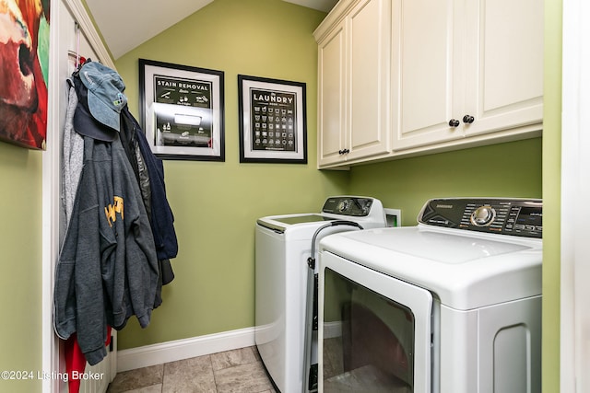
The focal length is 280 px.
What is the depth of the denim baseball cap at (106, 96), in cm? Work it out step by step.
Endpoints: (96, 61), (116, 131)
Real size ≈ 28.8 cm
Size in the image = √((116 - 96)² + (131 - 61)²) = 73 px
Depth = focal length · real size / size in the image = 280 · 28.8 / 73 = 110.5 cm
